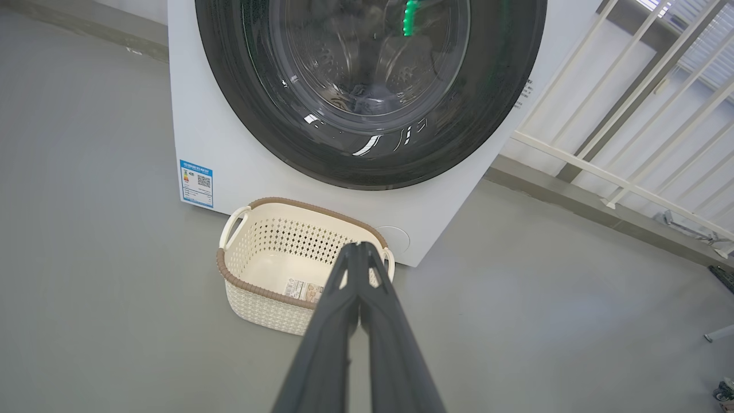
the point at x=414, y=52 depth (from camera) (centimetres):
42.6
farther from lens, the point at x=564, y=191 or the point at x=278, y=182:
point at x=564, y=191
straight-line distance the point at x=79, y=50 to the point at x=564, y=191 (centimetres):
219.8
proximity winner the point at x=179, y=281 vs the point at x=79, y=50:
point at x=179, y=281
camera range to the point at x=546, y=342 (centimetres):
66.3
